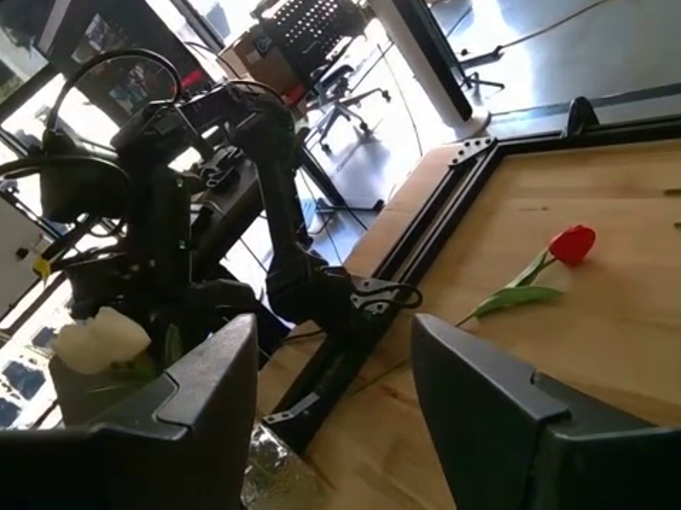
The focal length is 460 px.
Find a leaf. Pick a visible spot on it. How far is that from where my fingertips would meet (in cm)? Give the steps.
Where the fingertips would meet: at (345, 332), depth ≈ 10.9 cm
Leaf: at (511, 297), depth ≈ 51.3 cm
Forward = object depth - fingertip depth = 51.3 - 10.9 = 40.4 cm
Right of the fingertips ≈ 22.3 cm
Down from the fingertips ≈ 3.0 cm
Distance = √(forward² + right² + down²) = √(40.4² + 22.3² + 3.0²) = 46.2 cm
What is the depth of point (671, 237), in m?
0.449
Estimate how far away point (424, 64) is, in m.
2.383
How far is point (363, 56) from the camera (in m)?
3.555
